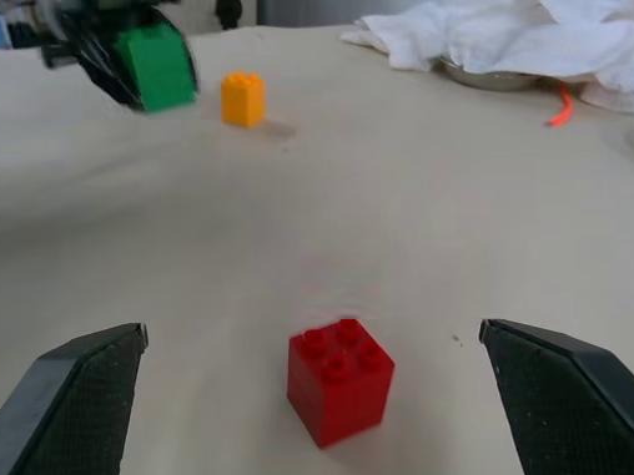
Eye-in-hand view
Which would survive longer if the image were gradually cropped from the left: the orange cube at (241, 87) or the red cube at (341, 370)?
the red cube

Suppose the orange cube at (241, 87) and the red cube at (341, 370) were aligned directly in front of the lens, one behind the other. Which would be hidden, the red cube at (341, 370) or the orange cube at (241, 87)?
the orange cube

Starting at the camera, which would the arm touch after the longer straight move, the orange cube at (241, 87) or the red cube at (341, 370)?
the orange cube

If the red cube at (341, 370)'s image x-coordinate (increasing rightward) were mistakenly reported using the orange cube at (241, 87)'s, would the value be too small or too large?
too small

